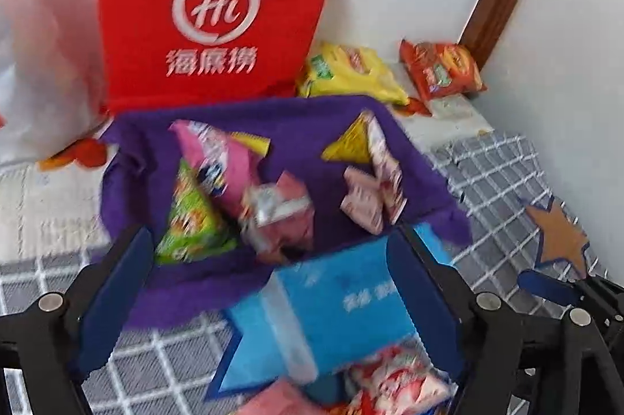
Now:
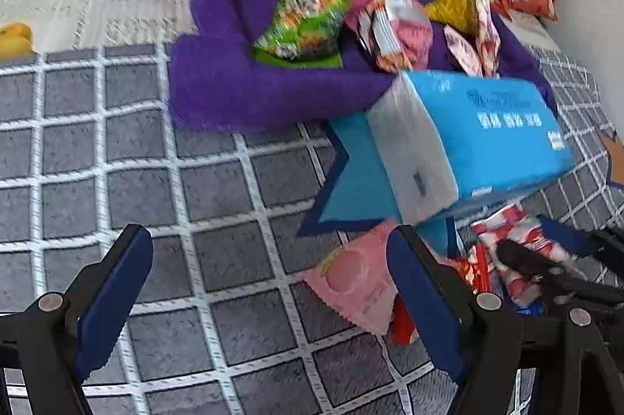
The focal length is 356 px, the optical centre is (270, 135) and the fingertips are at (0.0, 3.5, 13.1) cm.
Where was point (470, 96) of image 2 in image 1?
[339, 280]
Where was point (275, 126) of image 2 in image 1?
[177, 322]
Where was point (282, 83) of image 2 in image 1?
[172, 296]
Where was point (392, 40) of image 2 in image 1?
[264, 242]
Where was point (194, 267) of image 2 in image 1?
out of view
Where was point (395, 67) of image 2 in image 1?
[270, 262]
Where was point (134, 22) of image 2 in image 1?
[62, 223]
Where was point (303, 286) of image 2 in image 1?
out of view
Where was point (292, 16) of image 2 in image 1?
[180, 225]
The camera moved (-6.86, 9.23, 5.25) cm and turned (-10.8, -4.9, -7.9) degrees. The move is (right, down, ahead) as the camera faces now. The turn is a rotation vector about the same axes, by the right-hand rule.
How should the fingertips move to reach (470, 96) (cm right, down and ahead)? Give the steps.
Match in image 1: (339, 280)
Lens distortion: too large to triangulate
Depth by eye ≈ 20.1 cm
Right of the camera ≈ 12.8 cm
Down from the camera ≈ -2.5 cm
From the fingertips = (right, down, depth) - fingertips = (12.8, -2.5, 20.1) - (0.0, 3.5, 13.1) = (12.8, -6.0, 7.0) cm
Is that point where the fingertips would close? no
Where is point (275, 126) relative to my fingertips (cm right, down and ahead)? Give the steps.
Match in image 1: (177, 322)
Lens distortion: too large to triangulate
Depth by eye ≈ 21.3 cm
Right of the camera = (x - centre x) * depth / focal length = (275 - 270) * 21.3 / 356 = 0.3 cm
Down from the camera = (y - centre y) * depth / focal length = (126 - 135) * 21.3 / 356 = -0.5 cm
From the fingertips = (right, down, depth) - fingertips = (0.3, -0.5, 21.3) - (0.0, 3.5, 13.1) = (0.3, -4.0, 8.2) cm
Is that point where the fingertips would close? no
